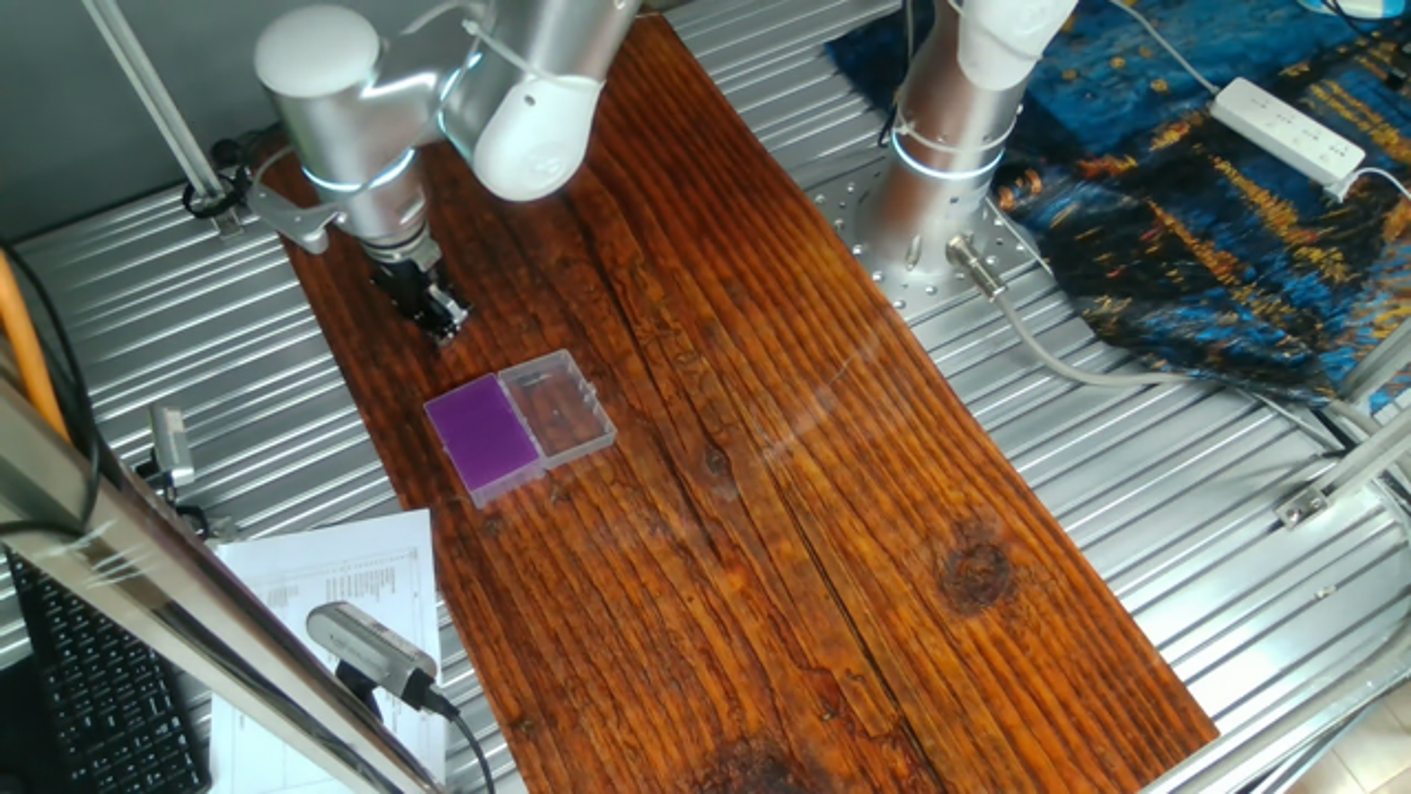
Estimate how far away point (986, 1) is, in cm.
89.6
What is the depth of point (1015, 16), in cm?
91.3
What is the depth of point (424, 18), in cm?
81.6
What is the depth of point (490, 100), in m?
0.782
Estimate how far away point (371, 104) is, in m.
0.805
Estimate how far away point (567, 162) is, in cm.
82.9
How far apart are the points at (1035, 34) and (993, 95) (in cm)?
7.6
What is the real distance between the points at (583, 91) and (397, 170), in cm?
21.3
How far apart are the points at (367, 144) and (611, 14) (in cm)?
24.3
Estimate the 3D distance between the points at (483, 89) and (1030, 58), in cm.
52.9
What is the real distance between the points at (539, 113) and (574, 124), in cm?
3.5
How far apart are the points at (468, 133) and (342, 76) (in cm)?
10.1
